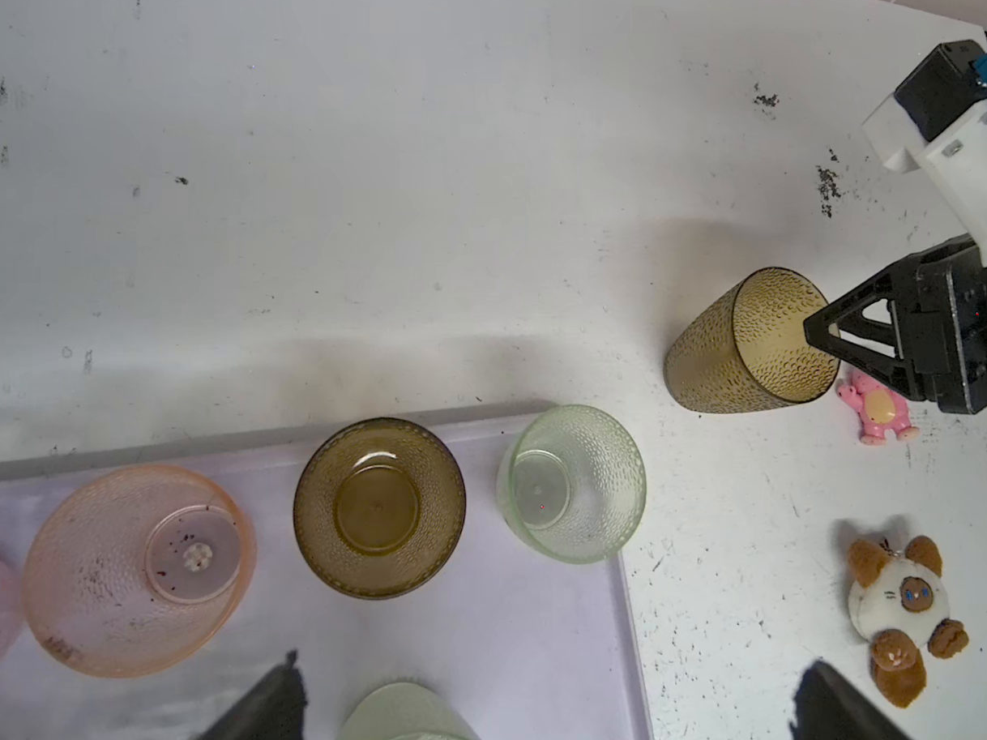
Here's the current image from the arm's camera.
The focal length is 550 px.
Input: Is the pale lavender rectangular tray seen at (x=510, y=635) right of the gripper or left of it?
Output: left
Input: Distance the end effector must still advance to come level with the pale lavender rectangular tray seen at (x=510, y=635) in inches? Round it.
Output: ~6 inches
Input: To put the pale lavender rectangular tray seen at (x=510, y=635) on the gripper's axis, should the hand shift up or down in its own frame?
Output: down
